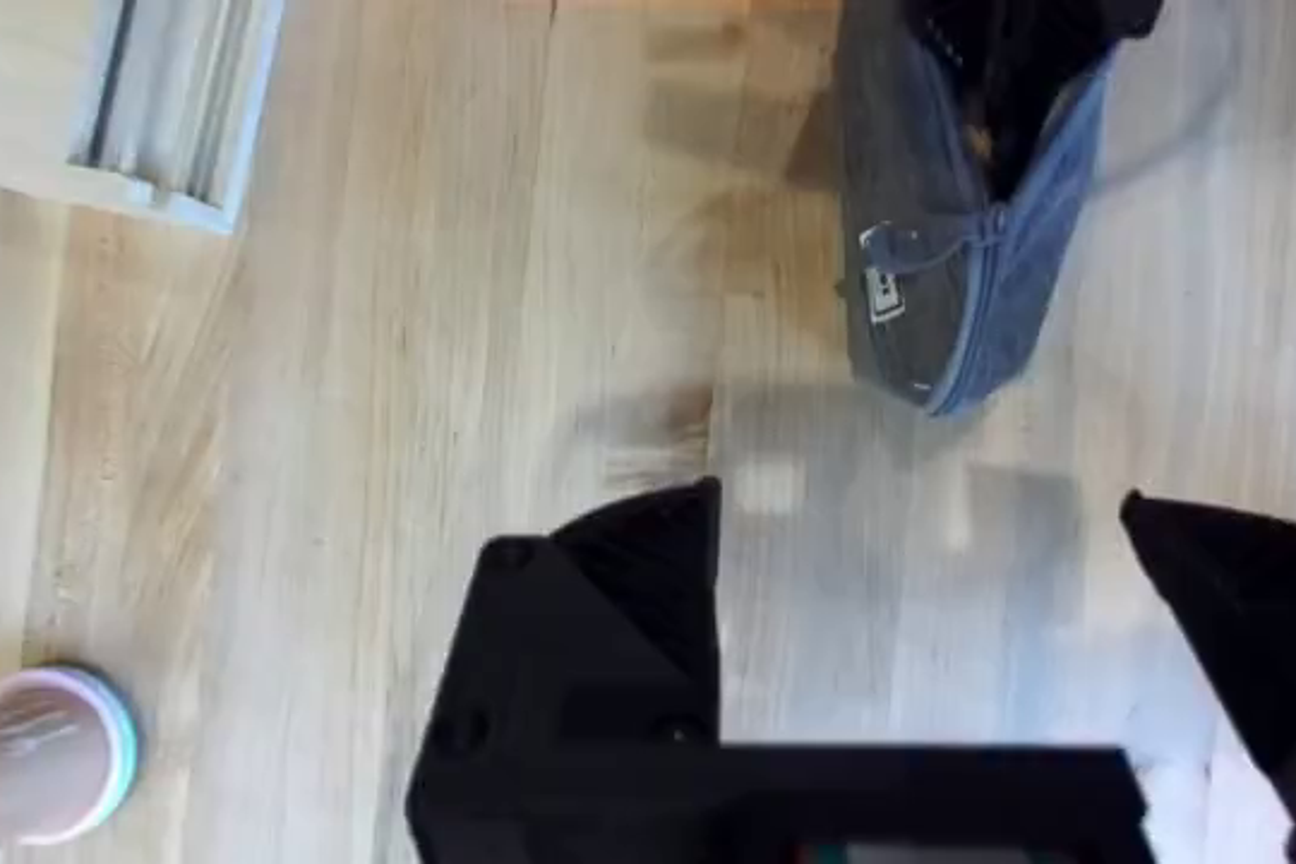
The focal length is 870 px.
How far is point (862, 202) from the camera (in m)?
0.357
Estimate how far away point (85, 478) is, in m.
0.426
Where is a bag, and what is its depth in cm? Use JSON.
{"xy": [954, 250], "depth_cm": 30.2}
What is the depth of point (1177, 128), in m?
0.382
